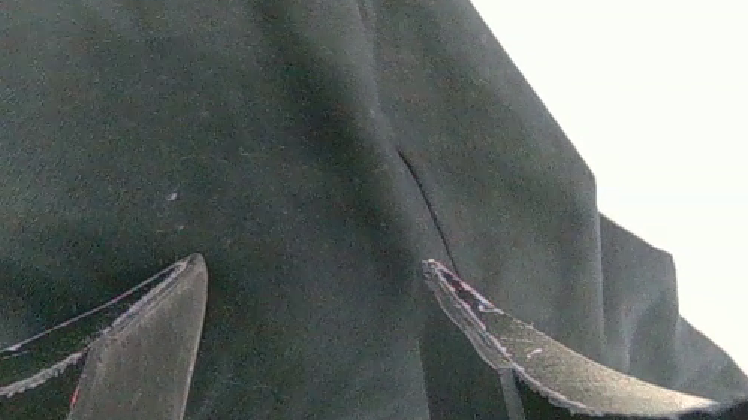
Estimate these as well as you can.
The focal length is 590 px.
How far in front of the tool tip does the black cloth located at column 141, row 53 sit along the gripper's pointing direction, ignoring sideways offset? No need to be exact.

About 0.03 meters

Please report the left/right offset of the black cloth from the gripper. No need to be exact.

0.04 meters to the left

